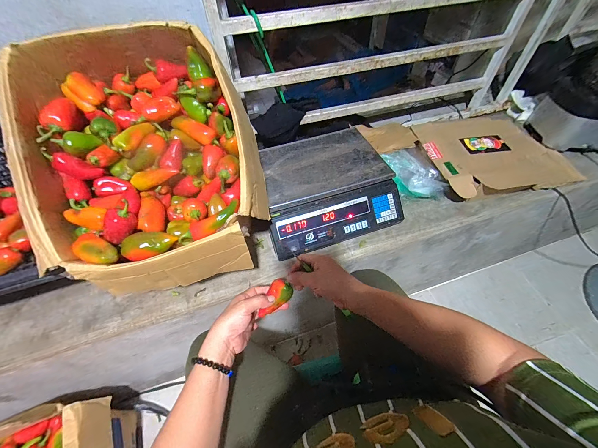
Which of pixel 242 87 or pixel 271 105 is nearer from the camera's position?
pixel 242 87

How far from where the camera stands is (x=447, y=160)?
75.7 centimetres

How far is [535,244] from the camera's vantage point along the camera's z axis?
107.1cm

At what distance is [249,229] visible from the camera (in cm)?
67.8

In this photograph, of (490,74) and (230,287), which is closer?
(230,287)

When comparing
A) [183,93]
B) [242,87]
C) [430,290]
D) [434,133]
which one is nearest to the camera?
[183,93]

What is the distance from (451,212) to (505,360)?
0.528 metres

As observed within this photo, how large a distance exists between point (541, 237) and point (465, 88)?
0.679 metres

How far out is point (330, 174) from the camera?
25.38 inches

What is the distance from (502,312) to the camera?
1.022m

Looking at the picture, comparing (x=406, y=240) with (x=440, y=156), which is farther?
(x=440, y=156)

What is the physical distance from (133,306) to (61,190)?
275 mm

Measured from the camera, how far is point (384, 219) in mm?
655

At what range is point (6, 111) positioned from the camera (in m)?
0.369

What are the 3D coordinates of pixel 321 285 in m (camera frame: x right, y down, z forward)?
(0.034, 0.094, 0.389)

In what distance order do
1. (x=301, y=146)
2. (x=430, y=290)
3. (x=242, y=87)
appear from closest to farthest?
(x=242, y=87)
(x=301, y=146)
(x=430, y=290)

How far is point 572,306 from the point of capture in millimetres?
1004

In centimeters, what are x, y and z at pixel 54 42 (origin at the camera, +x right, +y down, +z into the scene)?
(-37.8, -28.2, 39.7)

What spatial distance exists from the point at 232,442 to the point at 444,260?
0.778 m

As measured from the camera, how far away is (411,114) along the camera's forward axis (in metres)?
0.995

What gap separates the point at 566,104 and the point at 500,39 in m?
0.291

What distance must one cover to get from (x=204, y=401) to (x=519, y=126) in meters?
1.291

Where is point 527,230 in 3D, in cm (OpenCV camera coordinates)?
(85.9, 2.4, 96.3)
